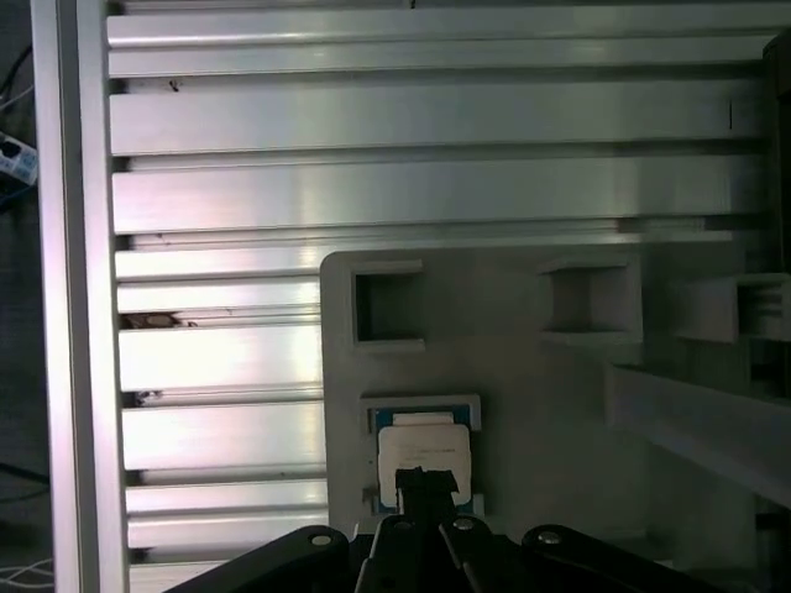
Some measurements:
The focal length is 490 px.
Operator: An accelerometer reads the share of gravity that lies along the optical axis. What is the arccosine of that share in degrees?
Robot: 2
